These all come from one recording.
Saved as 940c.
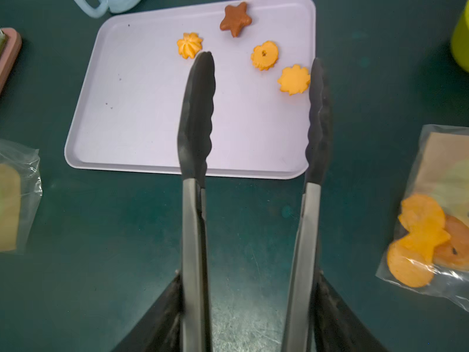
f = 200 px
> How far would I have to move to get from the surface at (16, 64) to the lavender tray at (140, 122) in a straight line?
362 mm
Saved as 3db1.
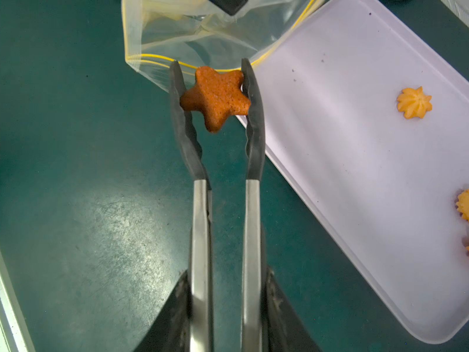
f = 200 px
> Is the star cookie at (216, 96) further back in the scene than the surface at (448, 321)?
nope
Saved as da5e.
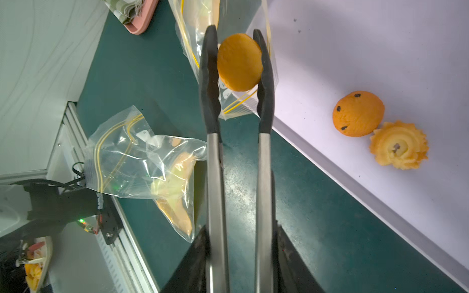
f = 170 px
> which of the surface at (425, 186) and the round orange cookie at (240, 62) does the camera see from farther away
the surface at (425, 186)
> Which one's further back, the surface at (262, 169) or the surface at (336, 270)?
the surface at (336, 270)
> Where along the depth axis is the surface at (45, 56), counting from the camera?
422 mm
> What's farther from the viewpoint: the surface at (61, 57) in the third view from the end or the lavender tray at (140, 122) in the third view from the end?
the surface at (61, 57) in the third view from the end
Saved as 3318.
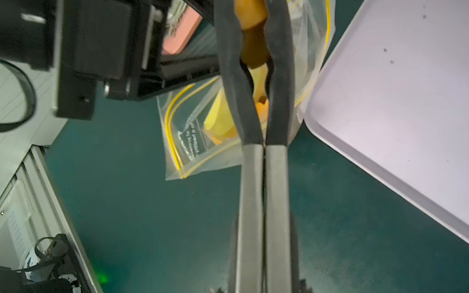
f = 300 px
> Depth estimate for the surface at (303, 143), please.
332 mm
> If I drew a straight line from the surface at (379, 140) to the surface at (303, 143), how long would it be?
80 mm
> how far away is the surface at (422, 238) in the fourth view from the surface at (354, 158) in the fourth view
89 mm
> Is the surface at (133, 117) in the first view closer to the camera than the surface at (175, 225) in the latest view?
yep
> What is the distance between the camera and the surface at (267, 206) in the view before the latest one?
74 mm
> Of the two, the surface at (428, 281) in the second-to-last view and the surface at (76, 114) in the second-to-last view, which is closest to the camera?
the surface at (428, 281) in the second-to-last view
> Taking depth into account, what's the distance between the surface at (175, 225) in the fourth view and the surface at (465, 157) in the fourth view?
332 mm
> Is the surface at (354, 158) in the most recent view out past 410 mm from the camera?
nope
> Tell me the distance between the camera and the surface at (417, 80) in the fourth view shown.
278 mm
